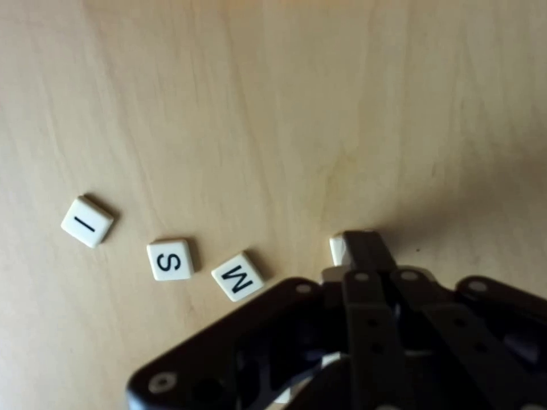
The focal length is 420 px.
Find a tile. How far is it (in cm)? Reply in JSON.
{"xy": [87, 221], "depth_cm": 18.7}
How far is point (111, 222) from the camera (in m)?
0.190
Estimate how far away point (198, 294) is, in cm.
19.8
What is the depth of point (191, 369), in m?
0.089
